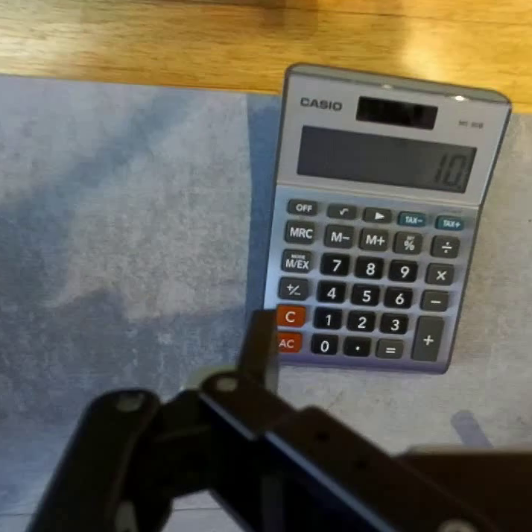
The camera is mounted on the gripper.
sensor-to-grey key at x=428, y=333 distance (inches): 11
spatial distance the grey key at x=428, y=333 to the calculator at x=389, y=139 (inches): 4
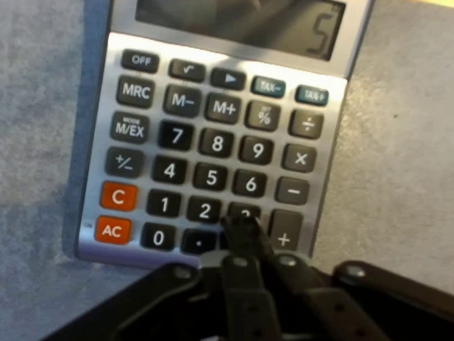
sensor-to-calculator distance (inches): 7
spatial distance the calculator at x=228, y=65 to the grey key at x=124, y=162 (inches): 2
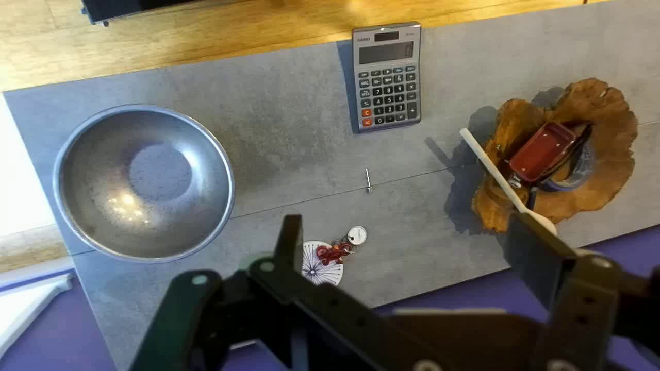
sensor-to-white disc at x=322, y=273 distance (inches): 24
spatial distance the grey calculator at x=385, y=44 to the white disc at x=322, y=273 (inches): 14
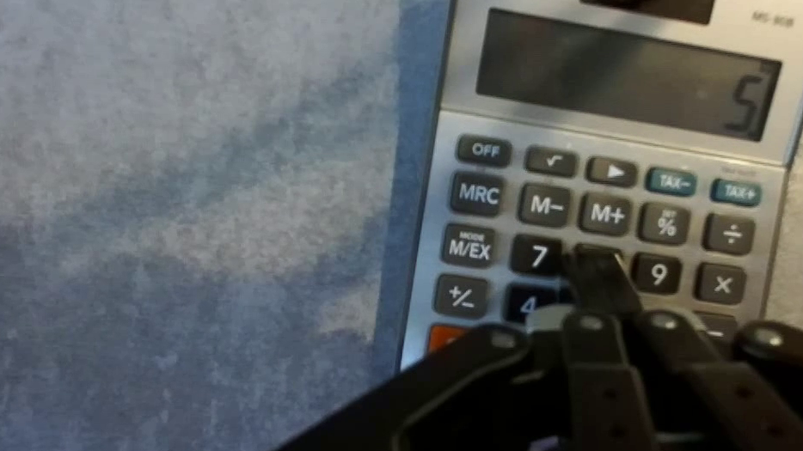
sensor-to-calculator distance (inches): 7
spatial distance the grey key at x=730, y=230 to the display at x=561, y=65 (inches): 3
